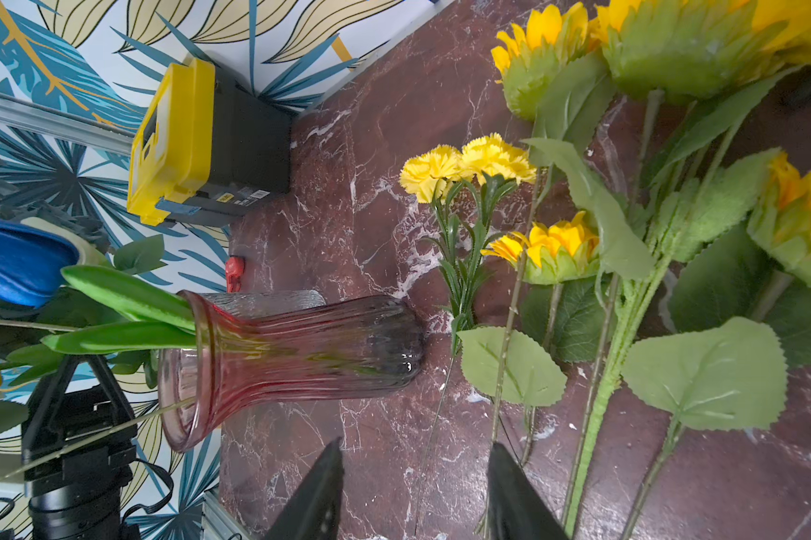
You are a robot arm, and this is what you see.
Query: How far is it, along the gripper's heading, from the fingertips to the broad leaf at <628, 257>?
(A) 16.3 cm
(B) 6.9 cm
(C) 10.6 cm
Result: C
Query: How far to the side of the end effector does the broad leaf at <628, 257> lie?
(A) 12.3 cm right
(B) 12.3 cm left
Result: A
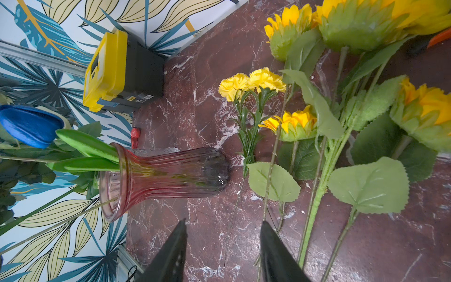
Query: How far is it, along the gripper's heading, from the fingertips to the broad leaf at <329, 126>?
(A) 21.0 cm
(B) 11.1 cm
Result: B
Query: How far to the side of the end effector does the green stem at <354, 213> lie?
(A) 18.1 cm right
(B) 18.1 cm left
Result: A
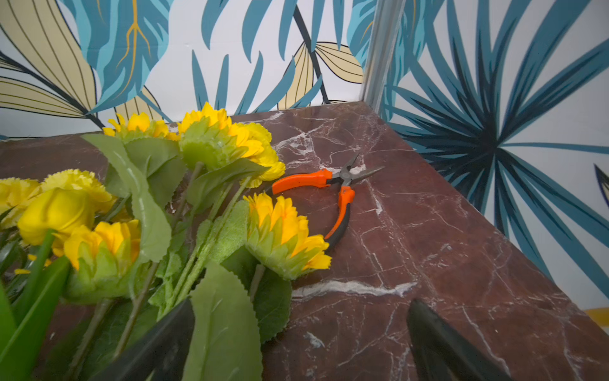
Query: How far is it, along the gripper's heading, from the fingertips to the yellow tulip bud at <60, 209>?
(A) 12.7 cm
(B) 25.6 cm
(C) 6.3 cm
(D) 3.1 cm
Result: C
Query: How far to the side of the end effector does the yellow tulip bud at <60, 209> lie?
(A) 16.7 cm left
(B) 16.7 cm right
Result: A
